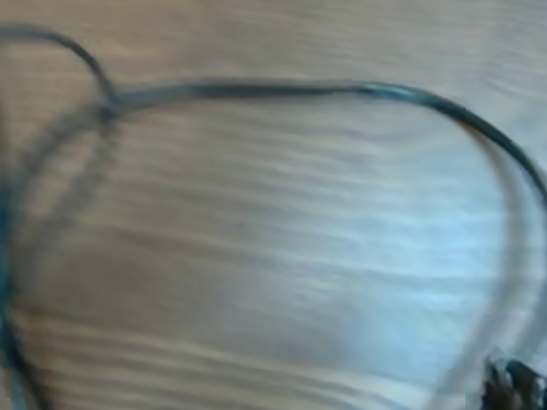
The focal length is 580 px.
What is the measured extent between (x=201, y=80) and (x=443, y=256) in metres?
0.13

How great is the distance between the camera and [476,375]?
0.774 ft

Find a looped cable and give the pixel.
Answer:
[345,89]

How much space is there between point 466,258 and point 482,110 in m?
0.06

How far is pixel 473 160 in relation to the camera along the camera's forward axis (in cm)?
24.8

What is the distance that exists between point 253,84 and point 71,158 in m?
0.09

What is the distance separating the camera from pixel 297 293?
24.1 centimetres

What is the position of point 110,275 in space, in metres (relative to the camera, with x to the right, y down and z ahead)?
(-0.069, 0.030, 0.242)

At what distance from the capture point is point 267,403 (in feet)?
0.77

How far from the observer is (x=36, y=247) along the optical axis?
0.799 feet

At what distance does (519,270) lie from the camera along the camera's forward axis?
0.24 metres

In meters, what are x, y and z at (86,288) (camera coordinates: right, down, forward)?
(-0.079, 0.035, 0.241)

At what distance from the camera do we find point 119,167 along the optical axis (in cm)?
24.9

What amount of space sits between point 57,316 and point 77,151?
2.81 inches

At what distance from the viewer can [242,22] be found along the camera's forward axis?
25.8 cm
